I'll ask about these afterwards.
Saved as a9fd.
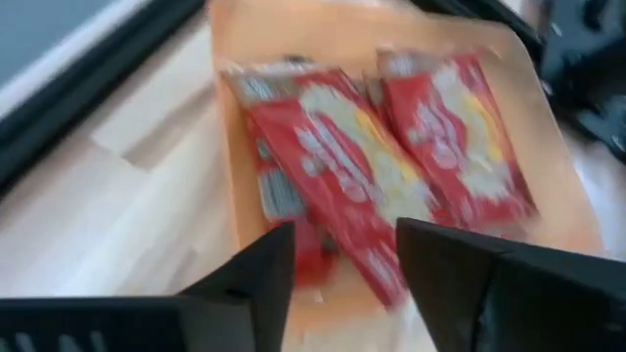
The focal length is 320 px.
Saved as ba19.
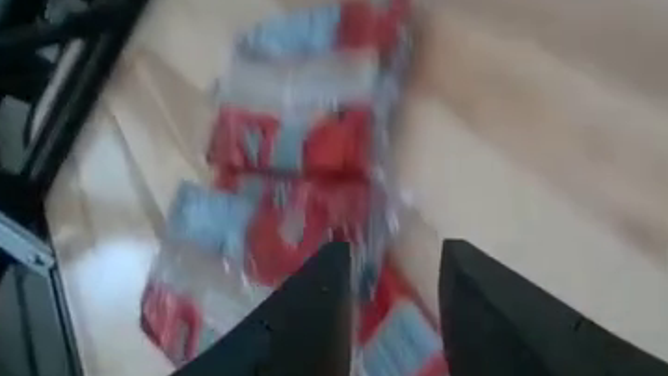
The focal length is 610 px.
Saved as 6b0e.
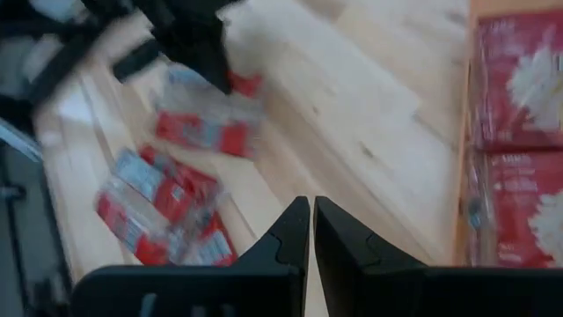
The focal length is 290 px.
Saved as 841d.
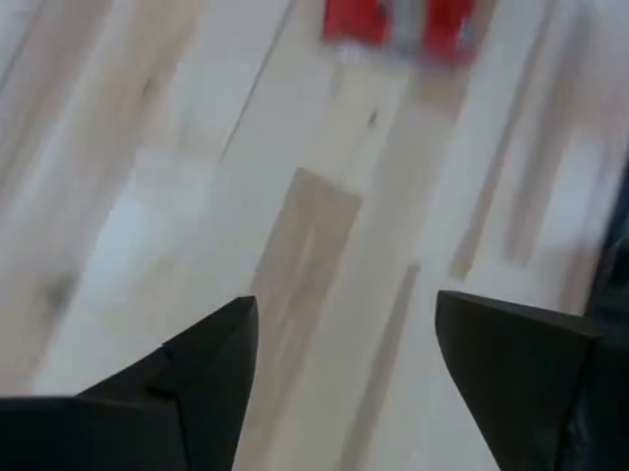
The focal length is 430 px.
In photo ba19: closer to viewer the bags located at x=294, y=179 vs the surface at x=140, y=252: the bags located at x=294, y=179
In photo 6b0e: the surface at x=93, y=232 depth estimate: 42.0 cm
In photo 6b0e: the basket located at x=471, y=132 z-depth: 21.8 cm
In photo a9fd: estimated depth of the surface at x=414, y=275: 8.9 cm
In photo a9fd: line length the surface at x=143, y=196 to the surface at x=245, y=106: 8.5 cm
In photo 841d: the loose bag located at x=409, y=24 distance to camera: 30.1 cm
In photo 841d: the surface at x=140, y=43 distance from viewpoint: 26.2 cm
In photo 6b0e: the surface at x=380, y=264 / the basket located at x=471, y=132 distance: 20.5 cm
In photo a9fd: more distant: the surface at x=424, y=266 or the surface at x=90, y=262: the surface at x=90, y=262
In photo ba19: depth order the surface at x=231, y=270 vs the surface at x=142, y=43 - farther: the surface at x=142, y=43
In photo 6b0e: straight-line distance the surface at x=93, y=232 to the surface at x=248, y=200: 26.5 cm
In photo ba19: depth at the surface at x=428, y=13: 31.8 cm
